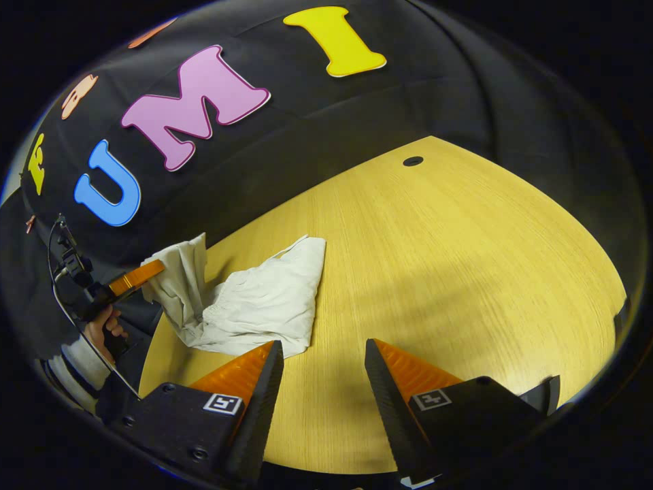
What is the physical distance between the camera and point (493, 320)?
0.17 metres

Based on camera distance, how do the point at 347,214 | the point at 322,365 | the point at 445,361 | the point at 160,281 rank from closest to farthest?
1. the point at 445,361
2. the point at 322,365
3. the point at 160,281
4. the point at 347,214

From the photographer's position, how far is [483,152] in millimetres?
516

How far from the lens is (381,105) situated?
498 millimetres

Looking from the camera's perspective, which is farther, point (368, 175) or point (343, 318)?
point (368, 175)

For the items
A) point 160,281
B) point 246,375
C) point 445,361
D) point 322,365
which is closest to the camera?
point 246,375

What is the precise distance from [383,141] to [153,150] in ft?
2.38

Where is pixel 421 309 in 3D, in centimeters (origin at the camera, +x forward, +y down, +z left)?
(23.9, 8.9, -11.7)

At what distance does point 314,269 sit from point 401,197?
9.81 inches

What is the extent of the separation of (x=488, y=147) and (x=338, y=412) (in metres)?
0.83

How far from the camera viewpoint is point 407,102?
1.609ft

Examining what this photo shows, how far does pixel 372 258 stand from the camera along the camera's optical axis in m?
0.35

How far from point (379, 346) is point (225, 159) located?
655mm

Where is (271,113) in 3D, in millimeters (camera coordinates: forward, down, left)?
(475, -402, 143)

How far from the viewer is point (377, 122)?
540 mm

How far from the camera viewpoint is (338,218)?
0.49 meters

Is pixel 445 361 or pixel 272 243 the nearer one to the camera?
pixel 445 361

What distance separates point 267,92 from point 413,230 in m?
0.52

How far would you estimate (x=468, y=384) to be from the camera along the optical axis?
6.2cm

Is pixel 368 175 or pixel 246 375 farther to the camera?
pixel 368 175

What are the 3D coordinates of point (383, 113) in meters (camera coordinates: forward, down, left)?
(0.518, -0.440, -0.173)

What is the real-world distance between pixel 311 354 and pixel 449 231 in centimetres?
29.1

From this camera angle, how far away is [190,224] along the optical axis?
695mm
